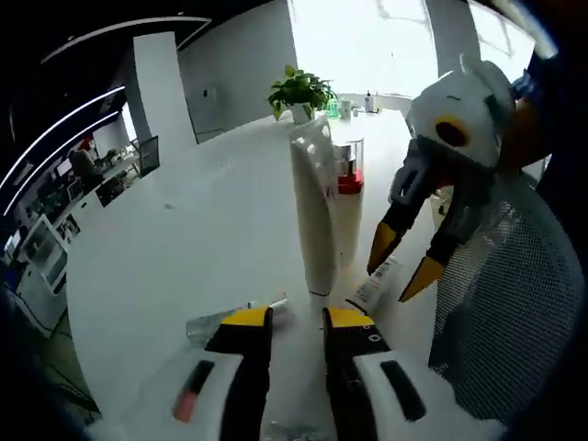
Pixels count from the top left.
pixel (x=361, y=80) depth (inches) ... 71.0
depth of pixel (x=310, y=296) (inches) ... 8.6
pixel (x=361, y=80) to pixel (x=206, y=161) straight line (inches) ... 84.9
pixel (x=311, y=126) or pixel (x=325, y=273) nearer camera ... pixel (x=311, y=126)
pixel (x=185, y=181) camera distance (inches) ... 22.2
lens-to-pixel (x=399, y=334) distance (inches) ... 6.3
